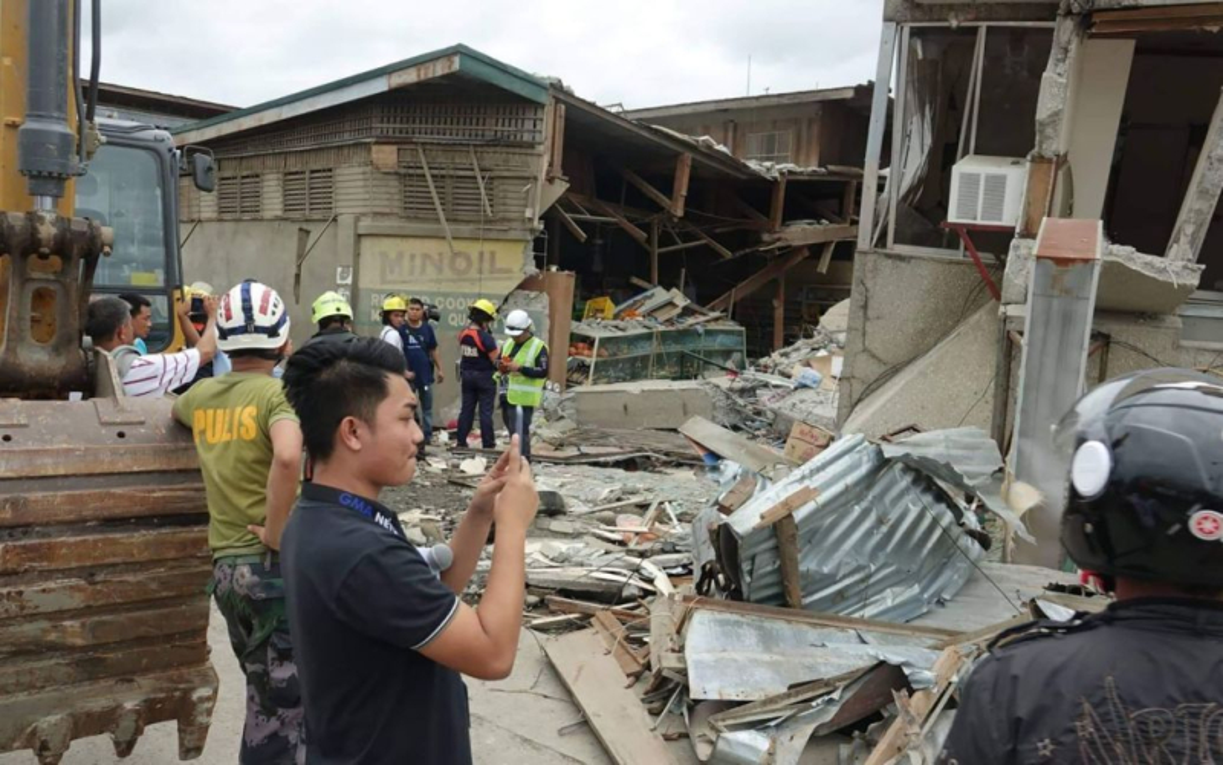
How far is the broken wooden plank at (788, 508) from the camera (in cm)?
434.8
